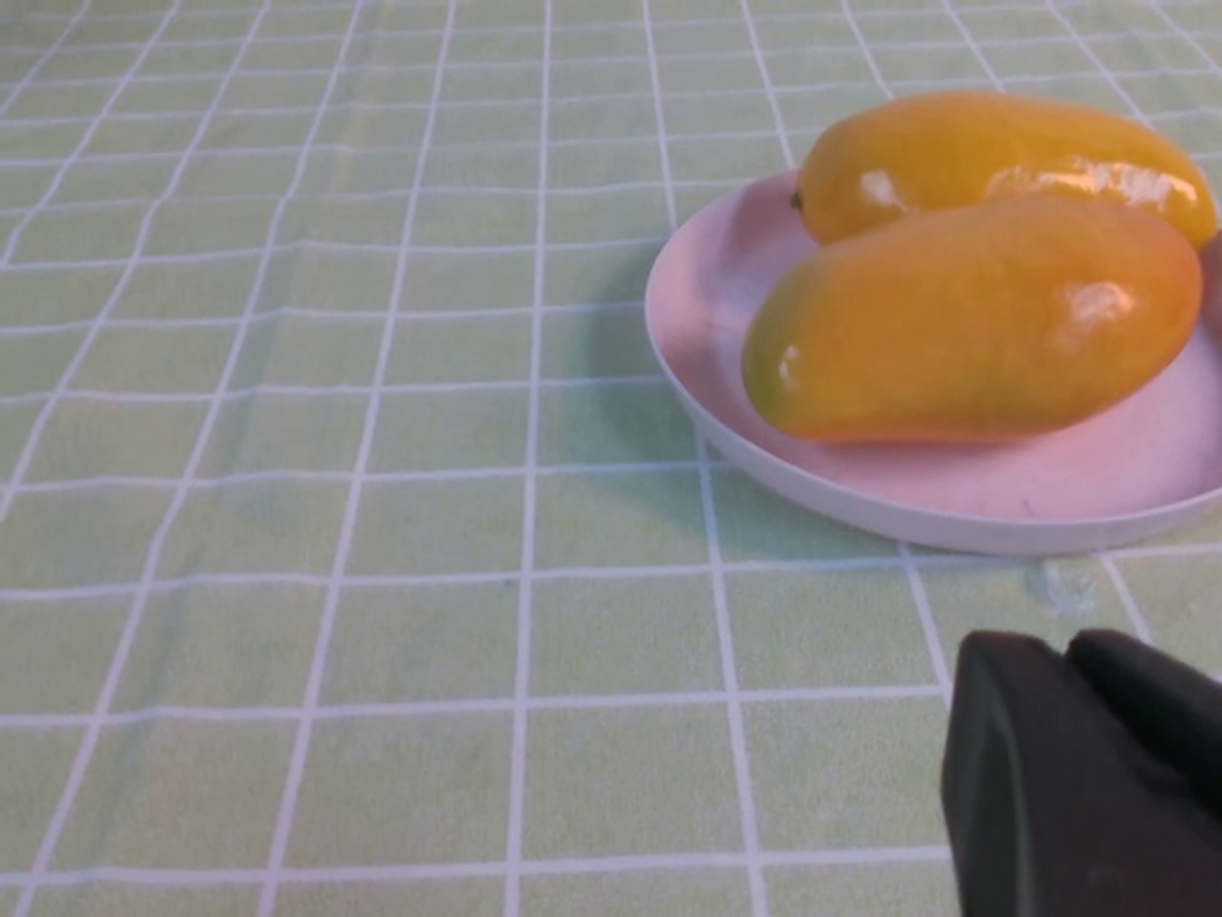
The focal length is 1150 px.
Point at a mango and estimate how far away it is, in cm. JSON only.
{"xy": [999, 319], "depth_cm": 27.4}
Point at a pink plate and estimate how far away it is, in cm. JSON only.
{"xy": [1135, 472], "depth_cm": 30.3}
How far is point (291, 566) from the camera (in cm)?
29.5
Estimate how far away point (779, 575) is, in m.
0.284
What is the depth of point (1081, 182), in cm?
32.2
